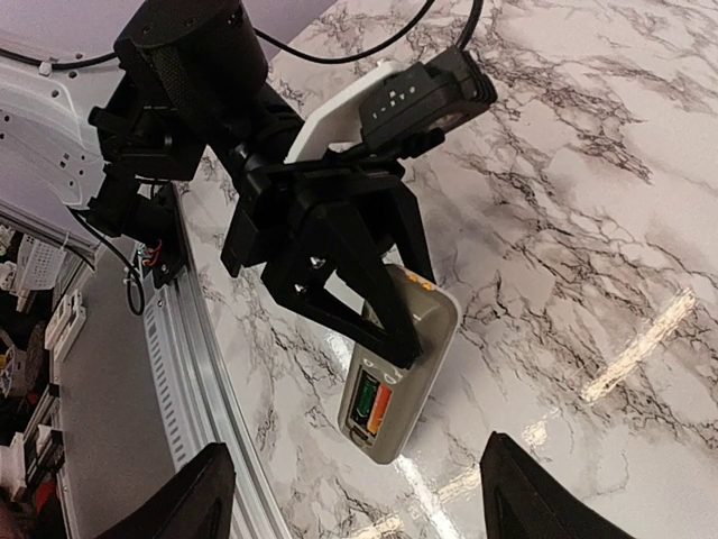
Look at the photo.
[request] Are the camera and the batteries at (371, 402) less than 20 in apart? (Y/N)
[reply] Y
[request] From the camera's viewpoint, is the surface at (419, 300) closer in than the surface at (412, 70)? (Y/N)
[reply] N
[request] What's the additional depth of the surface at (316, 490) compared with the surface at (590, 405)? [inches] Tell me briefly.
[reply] Around 3.0 in deeper.
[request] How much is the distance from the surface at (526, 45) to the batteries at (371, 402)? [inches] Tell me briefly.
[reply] Best guess: 13.6 in.
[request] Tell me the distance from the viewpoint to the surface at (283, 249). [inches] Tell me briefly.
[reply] Looks like 7.1 in.
